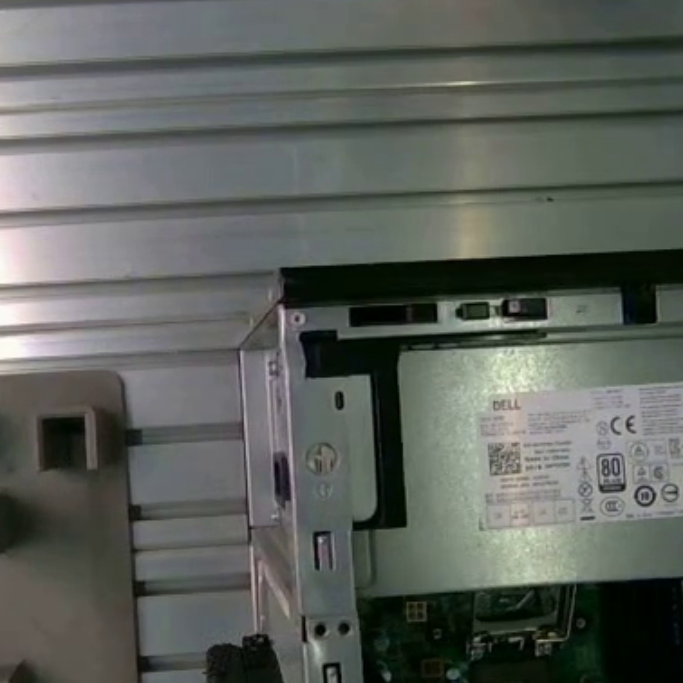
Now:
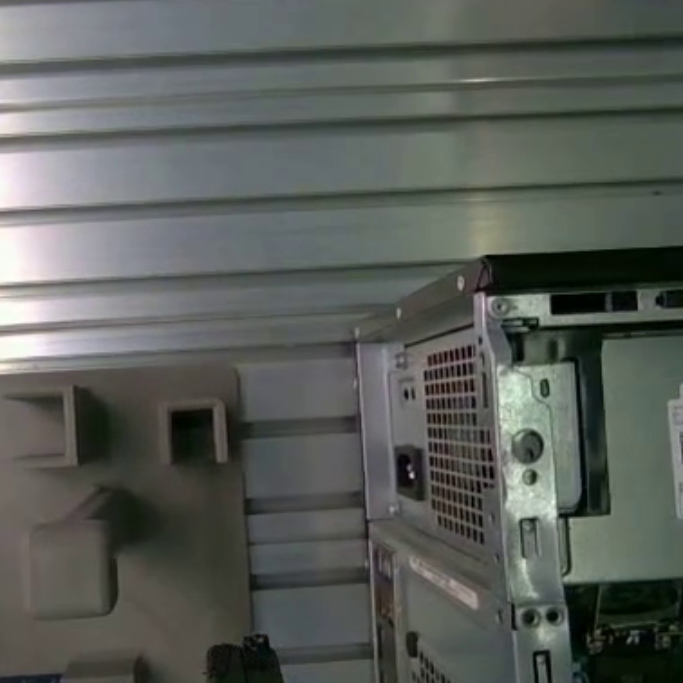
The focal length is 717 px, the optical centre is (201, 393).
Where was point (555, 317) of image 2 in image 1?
[354, 329]
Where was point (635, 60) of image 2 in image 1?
[525, 68]
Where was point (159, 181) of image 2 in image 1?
[48, 189]
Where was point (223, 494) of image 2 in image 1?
[105, 500]
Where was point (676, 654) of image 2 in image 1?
[557, 661]
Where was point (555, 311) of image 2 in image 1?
[354, 323]
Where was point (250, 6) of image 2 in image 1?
[139, 14]
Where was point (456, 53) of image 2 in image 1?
[346, 60]
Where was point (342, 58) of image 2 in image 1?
[231, 66]
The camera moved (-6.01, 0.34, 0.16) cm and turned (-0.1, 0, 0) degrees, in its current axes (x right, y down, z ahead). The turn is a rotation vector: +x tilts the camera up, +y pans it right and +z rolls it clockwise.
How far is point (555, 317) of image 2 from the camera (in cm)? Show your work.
In image 1: (354, 329)
Lens distortion: small
Corrected for the turn = (354, 329) rotated by (0.1, 0, 0) degrees = (354, 328)
Parallax in x = 354 - 555 = -201 px
Pixels from centre = 354 - 201 = 153 px
Depth = (focal length * move right - pixels from centre * move ahead) / parallax = (717 * (-6.01) - 153 * 0.16) / (-201) = (-4309.17 - 24.48) / (-201) = -4333.65 / (-201) = 21.6 cm
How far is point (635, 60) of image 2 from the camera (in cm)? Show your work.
In image 1: (525, 68)
Lens distortion: small
Corrected for the turn = (525, 68) rotated by (0.1, 0, 0) degrees = (525, 66)
Parallax in x = 525 - 635 = -110 px
Pixels from centre = 525 - 201 = 324 px
Depth = (focal length * move right - pixels from centre * move ahead) / parallax = (717 * (-6.01) - 324 * 0.16) / (-110) = (-4309.17 - 51.84) / (-110) = -4361.01 / (-110) = 39.6 cm
